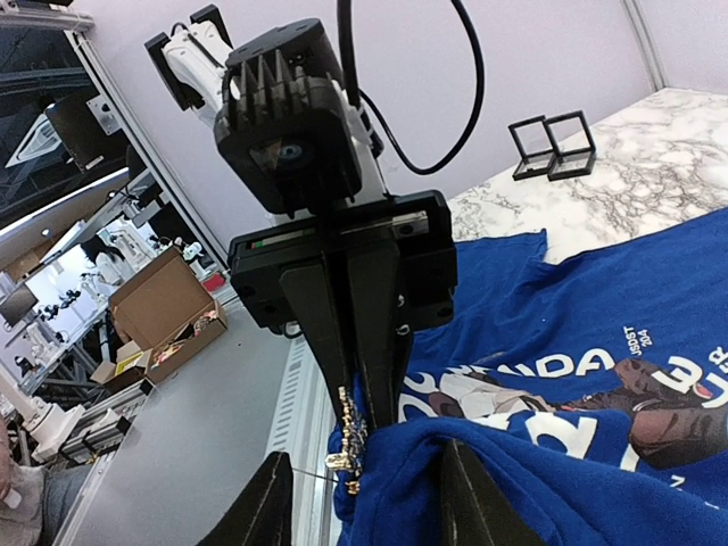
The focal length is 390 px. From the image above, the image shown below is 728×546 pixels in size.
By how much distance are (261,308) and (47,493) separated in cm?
82.0

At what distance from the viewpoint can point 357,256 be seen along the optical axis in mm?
152

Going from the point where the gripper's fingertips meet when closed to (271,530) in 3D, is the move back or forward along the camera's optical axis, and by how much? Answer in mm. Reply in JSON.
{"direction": "back", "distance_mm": 17}

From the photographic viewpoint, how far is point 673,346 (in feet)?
0.69

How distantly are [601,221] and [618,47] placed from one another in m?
0.54

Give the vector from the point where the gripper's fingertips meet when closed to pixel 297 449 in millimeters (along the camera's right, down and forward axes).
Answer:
(-56, 121, 257)

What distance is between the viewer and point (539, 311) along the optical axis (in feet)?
1.05

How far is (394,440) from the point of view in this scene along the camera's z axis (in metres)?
0.10

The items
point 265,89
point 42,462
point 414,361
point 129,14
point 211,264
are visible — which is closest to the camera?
point 265,89

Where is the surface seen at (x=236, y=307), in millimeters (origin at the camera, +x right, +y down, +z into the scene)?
(-256, 79, 818)

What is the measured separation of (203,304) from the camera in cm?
81.9

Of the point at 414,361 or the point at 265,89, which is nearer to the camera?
the point at 265,89

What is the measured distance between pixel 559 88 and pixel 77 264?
411.6 cm

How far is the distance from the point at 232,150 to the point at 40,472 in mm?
1013

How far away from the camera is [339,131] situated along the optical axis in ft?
0.36

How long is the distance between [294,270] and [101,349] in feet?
11.95

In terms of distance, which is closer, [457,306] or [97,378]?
[457,306]

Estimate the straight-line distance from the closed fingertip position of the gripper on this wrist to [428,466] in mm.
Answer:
19

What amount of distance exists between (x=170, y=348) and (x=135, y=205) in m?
0.41

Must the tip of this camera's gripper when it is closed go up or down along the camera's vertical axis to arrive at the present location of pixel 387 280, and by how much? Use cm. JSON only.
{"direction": "up", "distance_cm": 4.8}

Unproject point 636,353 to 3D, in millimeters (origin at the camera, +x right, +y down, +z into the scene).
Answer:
(204, 59, 229)

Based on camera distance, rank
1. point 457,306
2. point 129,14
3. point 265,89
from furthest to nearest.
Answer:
point 129,14, point 457,306, point 265,89

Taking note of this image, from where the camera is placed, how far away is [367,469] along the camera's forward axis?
3.87 inches

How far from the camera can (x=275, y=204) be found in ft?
0.47

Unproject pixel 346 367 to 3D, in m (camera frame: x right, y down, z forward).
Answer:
(-0.003, 0.034, 0.133)

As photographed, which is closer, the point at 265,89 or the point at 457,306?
the point at 265,89

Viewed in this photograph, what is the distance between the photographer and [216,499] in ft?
1.11
